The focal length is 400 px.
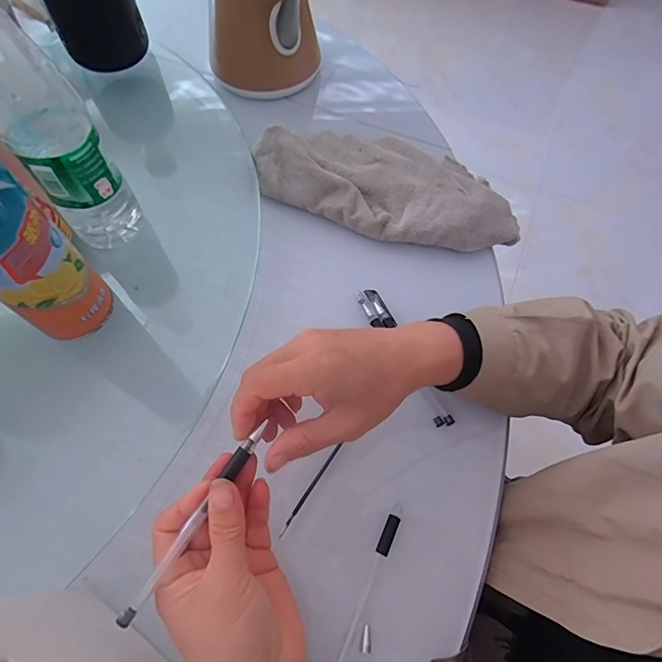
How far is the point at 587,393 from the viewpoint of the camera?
318 millimetres

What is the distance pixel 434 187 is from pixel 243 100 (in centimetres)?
30.5

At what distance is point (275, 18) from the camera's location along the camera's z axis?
468mm

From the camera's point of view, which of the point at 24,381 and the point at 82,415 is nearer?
the point at 24,381

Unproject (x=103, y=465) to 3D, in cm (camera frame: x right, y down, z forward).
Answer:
(-26.5, 15.6, 47.2)

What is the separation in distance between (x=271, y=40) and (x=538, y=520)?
1.882 ft

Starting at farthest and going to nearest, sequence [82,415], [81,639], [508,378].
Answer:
[82,415], [508,378], [81,639]

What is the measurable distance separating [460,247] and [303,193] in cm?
17.7

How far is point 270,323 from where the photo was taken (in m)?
0.39

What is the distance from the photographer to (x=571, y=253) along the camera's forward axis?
60.06 inches

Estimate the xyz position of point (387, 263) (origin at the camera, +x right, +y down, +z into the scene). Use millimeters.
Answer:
(60, -71, 425)

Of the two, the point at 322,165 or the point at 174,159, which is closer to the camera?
the point at 322,165

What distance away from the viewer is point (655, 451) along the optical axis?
0.24 m

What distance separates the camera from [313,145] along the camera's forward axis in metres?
0.49

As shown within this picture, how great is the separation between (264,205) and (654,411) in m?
0.39

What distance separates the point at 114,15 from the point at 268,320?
16.35 inches

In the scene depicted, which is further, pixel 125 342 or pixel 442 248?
pixel 125 342

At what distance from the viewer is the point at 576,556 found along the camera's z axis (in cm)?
27.2

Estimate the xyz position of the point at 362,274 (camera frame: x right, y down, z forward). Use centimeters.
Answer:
(3.3, -5.9, 41.8)

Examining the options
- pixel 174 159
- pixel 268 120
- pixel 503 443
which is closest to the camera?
pixel 503 443

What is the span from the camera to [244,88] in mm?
542

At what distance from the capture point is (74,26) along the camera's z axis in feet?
1.55

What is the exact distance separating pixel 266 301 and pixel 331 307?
0.07 metres
